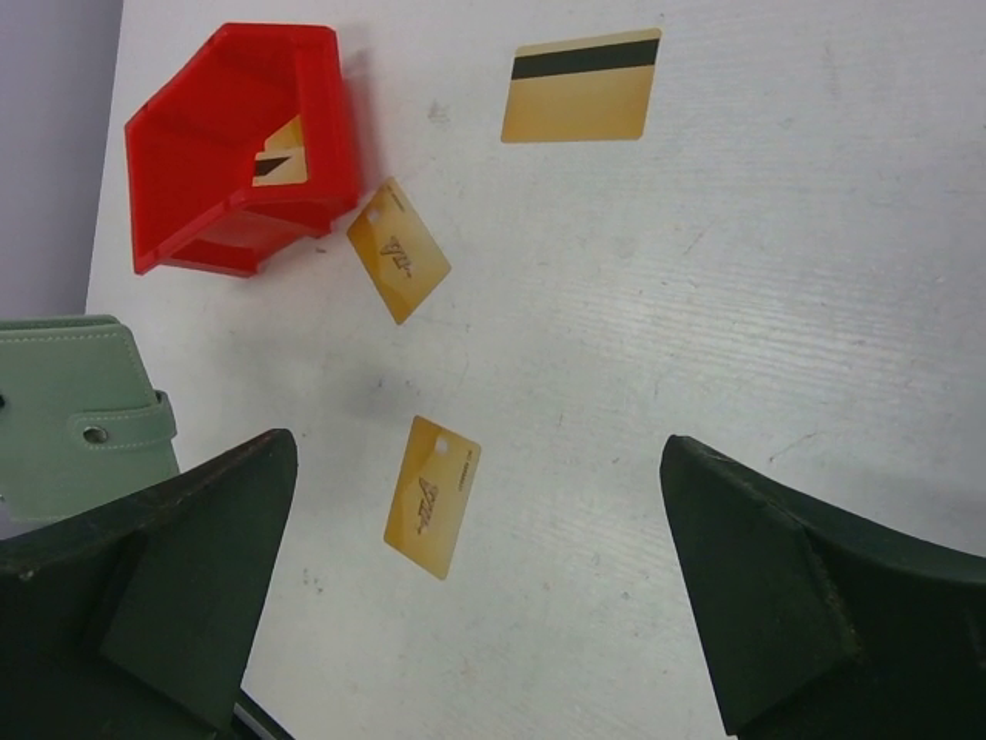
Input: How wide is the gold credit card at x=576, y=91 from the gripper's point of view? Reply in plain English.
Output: The gold credit card at x=576, y=91 measures 2.1 inches across.
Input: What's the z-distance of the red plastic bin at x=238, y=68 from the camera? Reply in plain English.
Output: The red plastic bin at x=238, y=68 has a depth from the camera of 15.8 inches.
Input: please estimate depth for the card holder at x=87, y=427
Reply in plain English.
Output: From where the picture was taken, the card holder at x=87, y=427 is about 10.4 inches away.
